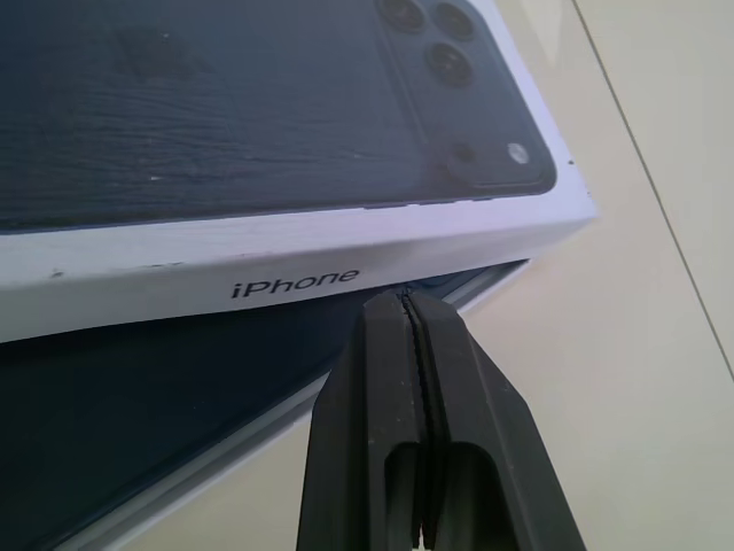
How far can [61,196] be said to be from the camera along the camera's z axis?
7.5 cm

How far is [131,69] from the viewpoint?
0.089 m

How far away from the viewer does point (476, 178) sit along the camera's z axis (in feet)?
0.395

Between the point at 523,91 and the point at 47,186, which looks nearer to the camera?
the point at 47,186

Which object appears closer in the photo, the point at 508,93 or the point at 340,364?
the point at 340,364

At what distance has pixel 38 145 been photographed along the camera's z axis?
0.255 feet

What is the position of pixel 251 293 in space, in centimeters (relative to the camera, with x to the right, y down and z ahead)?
(-2.4, 0.4, 9.8)

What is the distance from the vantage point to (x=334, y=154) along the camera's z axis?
0.337 feet

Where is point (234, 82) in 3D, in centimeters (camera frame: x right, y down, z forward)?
(-2.7, -4.2, 9.8)

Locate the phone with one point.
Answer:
(139,392)

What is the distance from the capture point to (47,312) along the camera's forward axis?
0.256 ft

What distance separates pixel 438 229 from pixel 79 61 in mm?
81

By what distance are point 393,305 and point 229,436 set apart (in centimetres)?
5.4

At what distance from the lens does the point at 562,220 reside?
0.133 metres

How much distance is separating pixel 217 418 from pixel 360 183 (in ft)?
0.208

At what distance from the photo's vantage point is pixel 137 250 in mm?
76

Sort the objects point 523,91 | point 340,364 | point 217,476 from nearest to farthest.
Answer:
point 340,364 → point 217,476 → point 523,91
